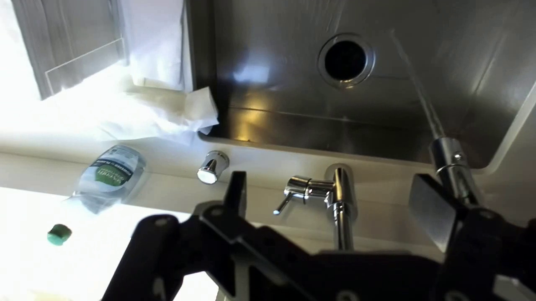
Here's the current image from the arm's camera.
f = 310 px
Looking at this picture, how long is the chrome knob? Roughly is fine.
73 mm
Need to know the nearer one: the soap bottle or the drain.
the soap bottle
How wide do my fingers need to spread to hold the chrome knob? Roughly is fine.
43 mm
